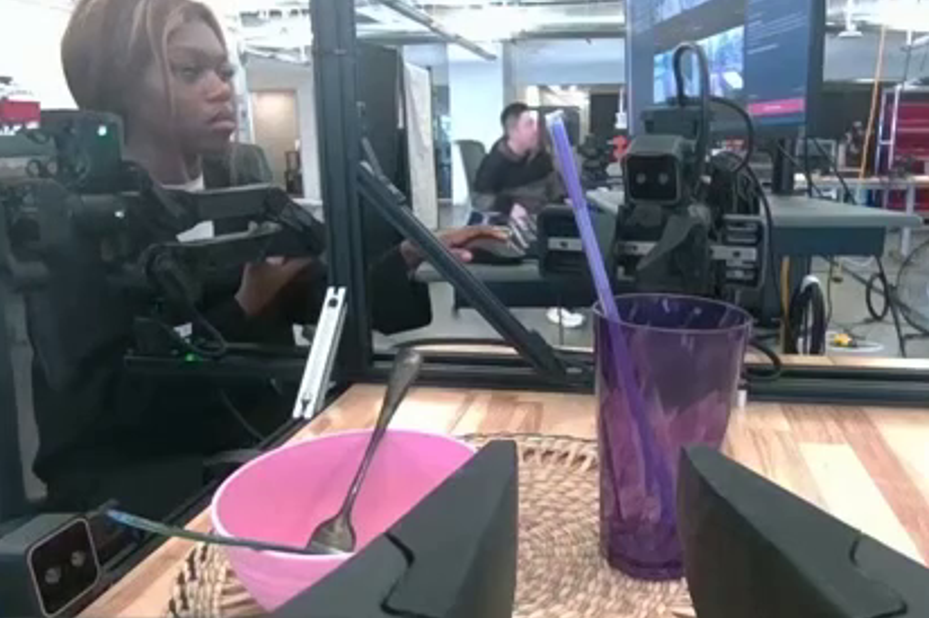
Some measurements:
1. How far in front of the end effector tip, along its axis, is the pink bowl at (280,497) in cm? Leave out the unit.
27.6
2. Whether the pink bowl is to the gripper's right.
nope
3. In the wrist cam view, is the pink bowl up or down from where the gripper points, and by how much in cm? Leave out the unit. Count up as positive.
-17.6
